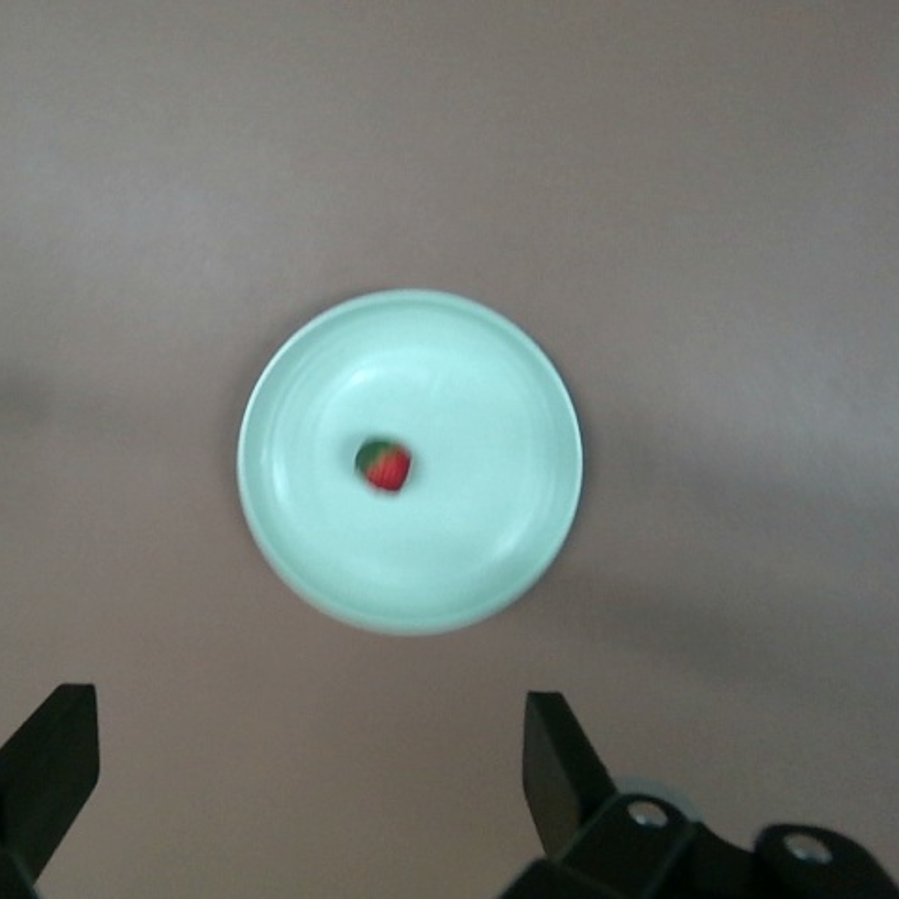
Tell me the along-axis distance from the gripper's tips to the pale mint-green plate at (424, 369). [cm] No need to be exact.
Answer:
About 27 cm along the axis.
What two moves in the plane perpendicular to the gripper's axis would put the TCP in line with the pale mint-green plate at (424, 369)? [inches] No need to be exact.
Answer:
You'd move 2 in right and 4 in up.
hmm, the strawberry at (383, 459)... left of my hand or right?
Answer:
From what I can see, right.
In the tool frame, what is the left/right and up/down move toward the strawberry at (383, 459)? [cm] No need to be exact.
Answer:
Shift 2 cm right and 4 cm up.
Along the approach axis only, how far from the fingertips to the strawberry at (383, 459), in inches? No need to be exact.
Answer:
Estimated 11 in.
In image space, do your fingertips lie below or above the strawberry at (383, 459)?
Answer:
The fingertips appear below the strawberry at (383, 459) in the image.
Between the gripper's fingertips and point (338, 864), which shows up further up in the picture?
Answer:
The gripper's fingertips are further up in the picture.
